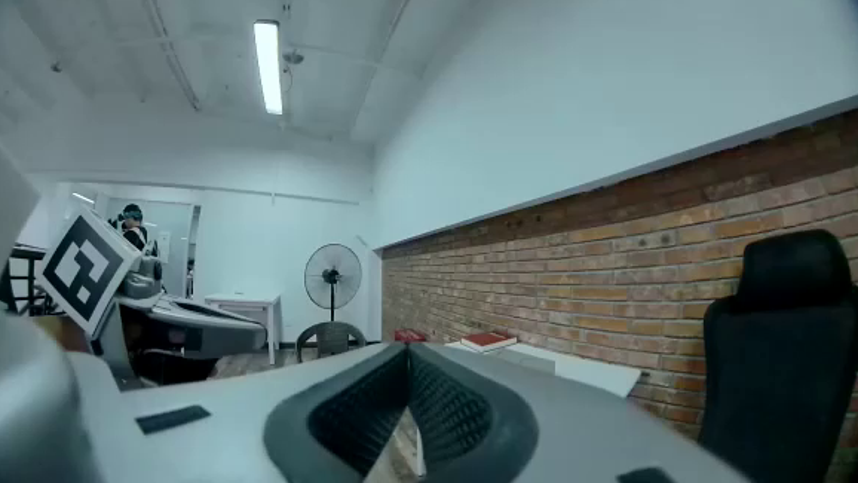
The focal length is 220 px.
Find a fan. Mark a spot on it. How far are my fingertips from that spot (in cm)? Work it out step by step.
Where the fingertips would meet: at (400, 330), depth ≈ 10.7 cm
Fan: at (331, 275), depth ≈ 243.8 cm
Ahead = object depth − fingertip depth = 243.8 − 10.7 = 233.1 cm
Right of the fingertips ≈ -92.9 cm
Down from the fingertips ≈ 52.8 cm
Straight-line distance = √(ahead² + right² + down²) = √(233.1² + (-92.9)² + 52.8²) = 256.4 cm
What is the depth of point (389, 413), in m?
0.090
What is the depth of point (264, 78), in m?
1.622
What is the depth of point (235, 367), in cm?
178.2
